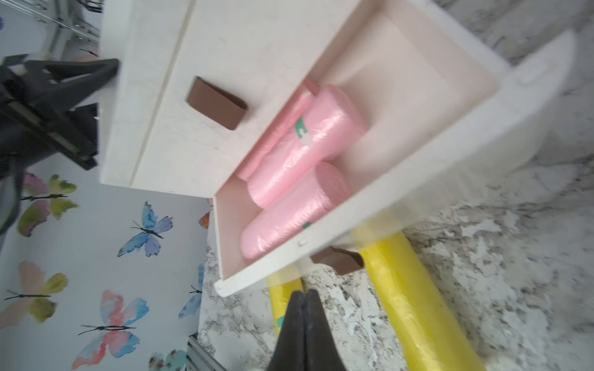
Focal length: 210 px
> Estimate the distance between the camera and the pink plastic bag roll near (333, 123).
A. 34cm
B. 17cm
B
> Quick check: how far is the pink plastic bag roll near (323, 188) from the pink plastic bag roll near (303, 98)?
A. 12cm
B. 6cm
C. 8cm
C
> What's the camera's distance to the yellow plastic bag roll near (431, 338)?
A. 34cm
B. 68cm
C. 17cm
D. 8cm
C
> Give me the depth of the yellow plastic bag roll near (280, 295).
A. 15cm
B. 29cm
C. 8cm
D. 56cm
B
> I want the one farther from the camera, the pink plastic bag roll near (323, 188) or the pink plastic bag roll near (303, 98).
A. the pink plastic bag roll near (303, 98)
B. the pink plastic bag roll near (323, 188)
A
